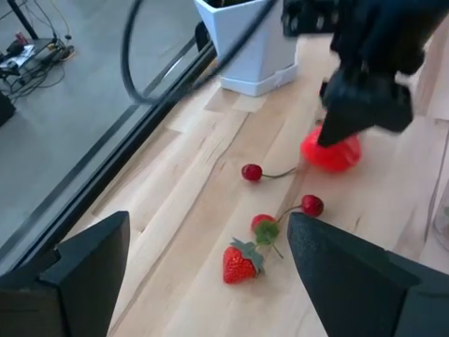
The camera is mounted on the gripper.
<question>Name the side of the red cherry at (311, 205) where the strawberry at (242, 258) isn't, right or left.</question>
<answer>Right.</answer>
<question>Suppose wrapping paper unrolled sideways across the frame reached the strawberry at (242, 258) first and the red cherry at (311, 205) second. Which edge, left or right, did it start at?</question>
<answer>Left.</answer>
